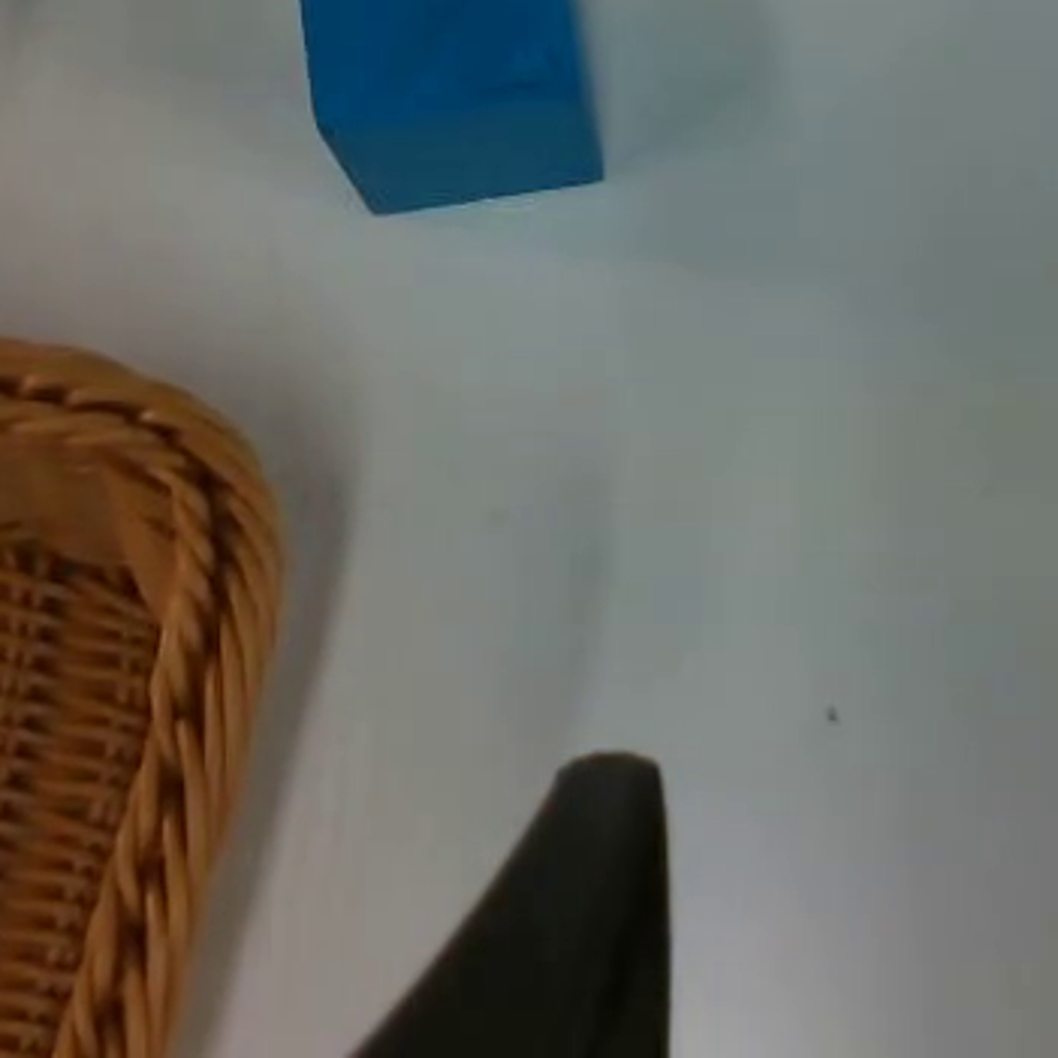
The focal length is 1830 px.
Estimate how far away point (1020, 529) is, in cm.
36.4
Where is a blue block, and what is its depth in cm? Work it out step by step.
Location: (438, 16)
Opposite edges: (308, 53), (573, 12)
Apparent span = √((573 - 308)² + (53 - 12)²) = 268 px
True span ≈ 4.9 cm
Distance from the camera = focal length · true span / apparent span = 1830 · 4.9 / 268 = 33.5 cm
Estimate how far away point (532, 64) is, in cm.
33.9
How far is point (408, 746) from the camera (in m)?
0.355
